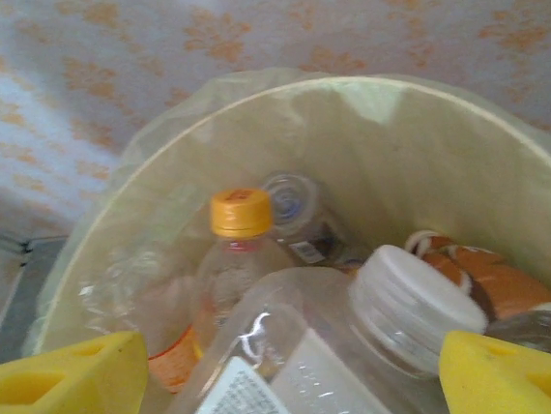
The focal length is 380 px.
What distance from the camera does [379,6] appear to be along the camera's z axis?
0.826 ft

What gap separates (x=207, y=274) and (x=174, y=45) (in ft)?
0.659

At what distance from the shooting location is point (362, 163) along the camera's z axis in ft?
0.806

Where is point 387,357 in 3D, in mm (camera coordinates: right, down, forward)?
(35, 47, 117)

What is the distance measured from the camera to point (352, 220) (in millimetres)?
305

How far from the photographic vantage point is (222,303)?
19.9 cm

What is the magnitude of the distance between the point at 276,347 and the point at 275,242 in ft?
0.292

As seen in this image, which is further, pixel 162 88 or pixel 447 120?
pixel 162 88

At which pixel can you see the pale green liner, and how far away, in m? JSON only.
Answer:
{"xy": [394, 141], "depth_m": 0.215}

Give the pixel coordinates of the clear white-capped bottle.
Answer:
(288, 355)

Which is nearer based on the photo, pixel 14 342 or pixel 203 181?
pixel 203 181

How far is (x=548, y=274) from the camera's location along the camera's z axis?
16.0 centimetres

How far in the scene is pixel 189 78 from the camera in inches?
13.32

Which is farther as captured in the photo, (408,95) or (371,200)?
(371,200)

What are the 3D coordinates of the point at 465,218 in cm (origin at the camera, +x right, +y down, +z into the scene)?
(11.9, 0.7, 23.1)

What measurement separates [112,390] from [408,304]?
0.083 m

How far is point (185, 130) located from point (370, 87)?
11.1 centimetres

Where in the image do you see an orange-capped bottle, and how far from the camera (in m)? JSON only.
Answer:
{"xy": [241, 220], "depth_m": 0.188}

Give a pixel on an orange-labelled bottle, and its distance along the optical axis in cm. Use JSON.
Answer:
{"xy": [486, 281], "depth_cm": 15.9}

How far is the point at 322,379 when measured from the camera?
0.116 meters

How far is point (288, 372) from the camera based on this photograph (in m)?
0.121
